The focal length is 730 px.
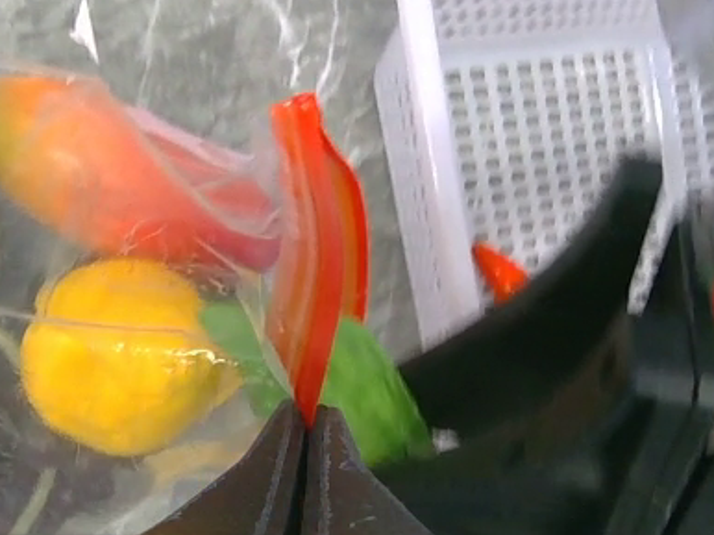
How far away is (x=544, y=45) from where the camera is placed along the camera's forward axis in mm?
415

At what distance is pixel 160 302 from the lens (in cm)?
22.1

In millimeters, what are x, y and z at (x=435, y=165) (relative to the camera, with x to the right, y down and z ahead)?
(29, -37, 271)

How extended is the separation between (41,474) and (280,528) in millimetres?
238

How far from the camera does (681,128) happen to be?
0.45 m

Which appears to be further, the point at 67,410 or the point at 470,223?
the point at 470,223

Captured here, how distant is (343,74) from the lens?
1.224ft

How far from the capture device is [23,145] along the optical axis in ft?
0.83

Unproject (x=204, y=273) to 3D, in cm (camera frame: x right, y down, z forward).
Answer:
(-5.1, 0.2, 24.1)

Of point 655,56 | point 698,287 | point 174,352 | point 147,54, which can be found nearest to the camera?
point 698,287

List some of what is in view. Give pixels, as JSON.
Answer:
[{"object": "orange-red zipper", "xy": [313, 239]}]

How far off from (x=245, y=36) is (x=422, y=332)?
169 millimetres

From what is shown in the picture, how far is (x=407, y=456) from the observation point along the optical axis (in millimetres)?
186

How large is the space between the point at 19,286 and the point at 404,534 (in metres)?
0.22

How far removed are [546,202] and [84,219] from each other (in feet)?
0.88

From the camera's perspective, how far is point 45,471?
0.28 meters

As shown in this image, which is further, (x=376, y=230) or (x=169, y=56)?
(x=376, y=230)

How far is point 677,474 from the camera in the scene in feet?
0.45
